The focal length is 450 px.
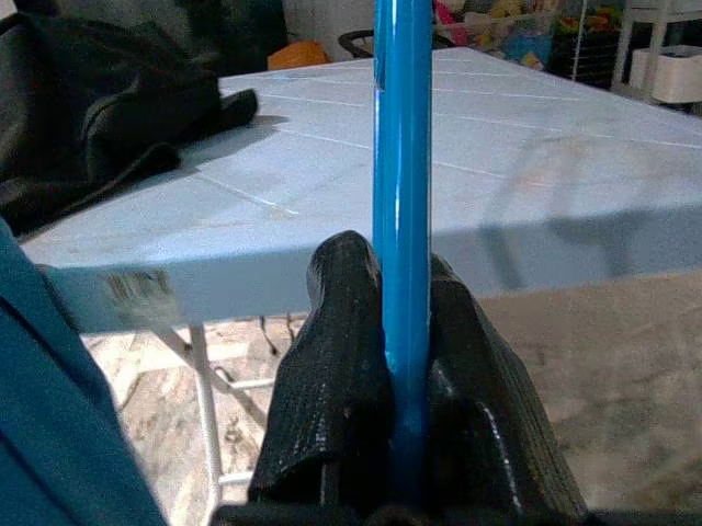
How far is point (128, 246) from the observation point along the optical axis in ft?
0.80

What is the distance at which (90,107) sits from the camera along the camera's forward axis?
338 mm

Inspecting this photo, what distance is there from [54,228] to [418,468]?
287 mm

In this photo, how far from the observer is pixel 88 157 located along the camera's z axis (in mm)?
314

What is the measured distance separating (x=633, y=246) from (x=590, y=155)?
0.10m

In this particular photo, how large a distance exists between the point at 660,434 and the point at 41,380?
1.08 meters

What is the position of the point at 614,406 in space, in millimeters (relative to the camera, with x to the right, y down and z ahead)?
(576, 323, 971)

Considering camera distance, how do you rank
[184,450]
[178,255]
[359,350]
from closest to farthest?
[359,350] < [178,255] < [184,450]

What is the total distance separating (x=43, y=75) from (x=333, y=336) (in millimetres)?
384

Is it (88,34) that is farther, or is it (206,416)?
(206,416)

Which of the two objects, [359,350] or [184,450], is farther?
[184,450]

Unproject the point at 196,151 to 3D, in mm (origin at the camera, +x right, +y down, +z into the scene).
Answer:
(-136, -94, 394)

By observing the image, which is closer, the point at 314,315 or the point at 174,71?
the point at 314,315

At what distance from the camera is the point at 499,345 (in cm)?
6.7

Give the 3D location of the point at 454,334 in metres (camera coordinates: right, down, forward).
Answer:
(0.015, 0.011, 0.064)

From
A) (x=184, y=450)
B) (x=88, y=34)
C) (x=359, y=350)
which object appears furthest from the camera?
(x=184, y=450)

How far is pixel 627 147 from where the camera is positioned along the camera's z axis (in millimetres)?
325

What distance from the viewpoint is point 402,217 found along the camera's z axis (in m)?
0.07

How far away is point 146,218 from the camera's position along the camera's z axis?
0.27 metres

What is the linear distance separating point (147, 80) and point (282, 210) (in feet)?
0.61

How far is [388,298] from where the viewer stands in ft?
0.21

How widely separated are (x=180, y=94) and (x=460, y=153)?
0.24m

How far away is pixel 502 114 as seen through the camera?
44.4cm
